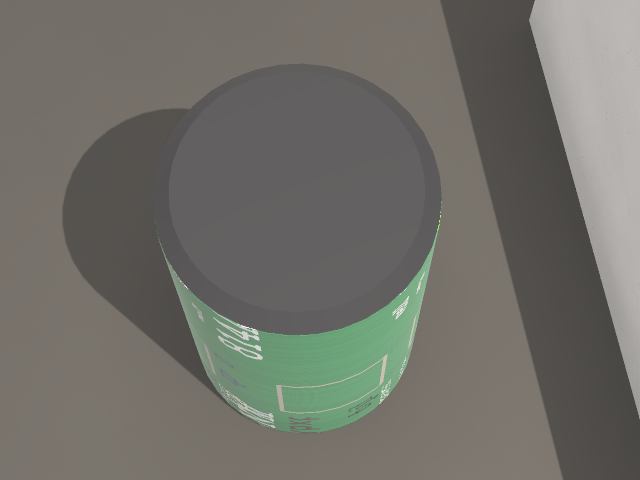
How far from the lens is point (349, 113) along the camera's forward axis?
32.5 cm

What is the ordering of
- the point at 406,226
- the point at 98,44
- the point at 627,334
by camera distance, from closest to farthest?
the point at 406,226
the point at 627,334
the point at 98,44

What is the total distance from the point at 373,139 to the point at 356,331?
1.73 inches

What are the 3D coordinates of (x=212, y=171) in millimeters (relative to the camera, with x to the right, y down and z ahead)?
(-24, -16, 321)

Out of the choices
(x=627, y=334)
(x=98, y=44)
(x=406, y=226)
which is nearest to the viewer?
(x=406, y=226)

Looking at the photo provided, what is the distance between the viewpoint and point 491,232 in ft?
1.459

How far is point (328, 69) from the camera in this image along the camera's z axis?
33.2 centimetres

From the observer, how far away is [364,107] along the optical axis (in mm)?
326

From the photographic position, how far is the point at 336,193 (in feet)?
1.046

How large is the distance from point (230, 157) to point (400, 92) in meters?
0.149

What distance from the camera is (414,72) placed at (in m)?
0.463

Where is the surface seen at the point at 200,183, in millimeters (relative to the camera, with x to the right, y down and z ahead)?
(-27, -13, 320)

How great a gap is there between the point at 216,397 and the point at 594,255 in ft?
0.411

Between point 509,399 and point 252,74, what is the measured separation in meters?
0.149

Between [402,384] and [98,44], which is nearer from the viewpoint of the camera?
[402,384]

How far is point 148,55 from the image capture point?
465 mm

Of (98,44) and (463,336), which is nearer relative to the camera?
(463,336)

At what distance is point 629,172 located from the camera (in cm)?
38.7

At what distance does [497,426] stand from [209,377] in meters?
0.088

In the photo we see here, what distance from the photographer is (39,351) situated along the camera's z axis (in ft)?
1.421

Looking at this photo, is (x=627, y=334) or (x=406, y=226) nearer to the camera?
(x=406, y=226)

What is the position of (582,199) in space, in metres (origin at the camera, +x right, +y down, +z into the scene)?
(0.082, -0.013, 0.443)

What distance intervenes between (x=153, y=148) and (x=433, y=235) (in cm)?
15.9
